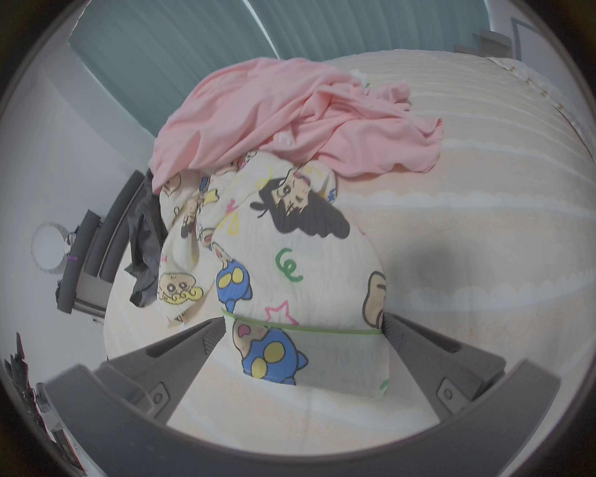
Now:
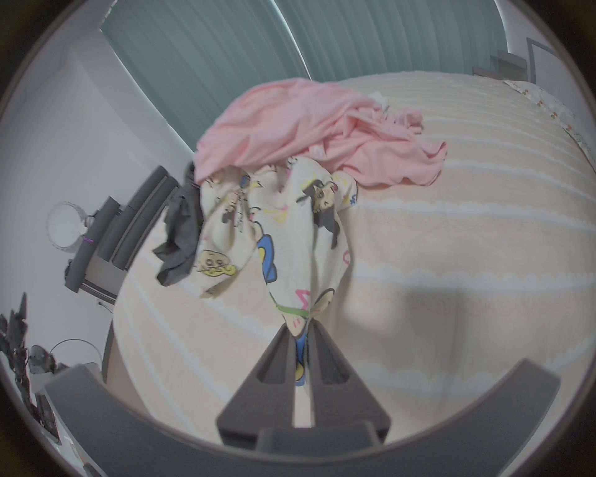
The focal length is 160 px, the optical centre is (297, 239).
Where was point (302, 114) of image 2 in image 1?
[261, 95]
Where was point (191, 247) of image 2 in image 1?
[159, 266]
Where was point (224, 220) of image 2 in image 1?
[184, 234]
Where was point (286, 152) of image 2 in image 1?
[246, 145]
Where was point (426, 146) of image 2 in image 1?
[419, 124]
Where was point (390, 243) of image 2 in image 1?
[384, 253]
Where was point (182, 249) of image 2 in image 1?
[150, 268]
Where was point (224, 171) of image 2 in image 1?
[180, 176]
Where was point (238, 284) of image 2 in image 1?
[206, 310]
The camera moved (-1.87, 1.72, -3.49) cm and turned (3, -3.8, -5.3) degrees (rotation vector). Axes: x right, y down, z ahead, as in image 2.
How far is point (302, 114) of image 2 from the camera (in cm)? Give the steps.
Same point in image 1: (261, 95)
Lens distortion: too large to triangulate
Depth by eye: about 16.0 cm
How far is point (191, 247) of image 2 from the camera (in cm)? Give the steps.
Same point in image 1: (159, 266)
Lens distortion: too large to triangulate
Depth by eye: about 22.8 cm
